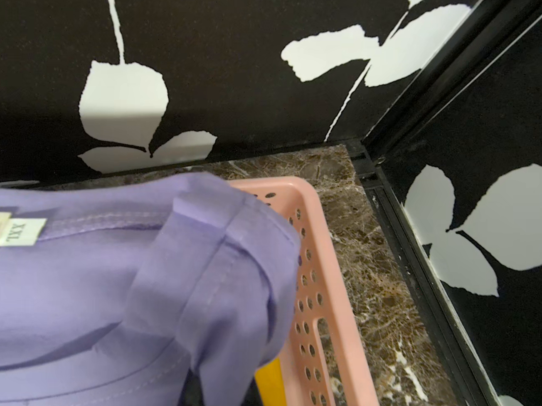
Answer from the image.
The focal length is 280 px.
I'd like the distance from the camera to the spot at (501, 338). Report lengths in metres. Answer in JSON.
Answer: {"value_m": 0.323}
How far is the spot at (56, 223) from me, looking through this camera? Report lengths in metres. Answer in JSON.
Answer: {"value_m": 0.093}
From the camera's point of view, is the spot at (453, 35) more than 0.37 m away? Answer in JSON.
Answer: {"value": false}
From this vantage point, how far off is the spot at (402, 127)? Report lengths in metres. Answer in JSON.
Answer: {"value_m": 0.353}
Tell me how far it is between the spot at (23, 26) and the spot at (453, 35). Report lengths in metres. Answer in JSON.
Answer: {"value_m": 0.338}
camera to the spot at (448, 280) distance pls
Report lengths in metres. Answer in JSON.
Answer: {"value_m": 0.365}
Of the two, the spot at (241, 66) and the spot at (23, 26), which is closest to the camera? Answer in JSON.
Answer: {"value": "spot at (23, 26)"}
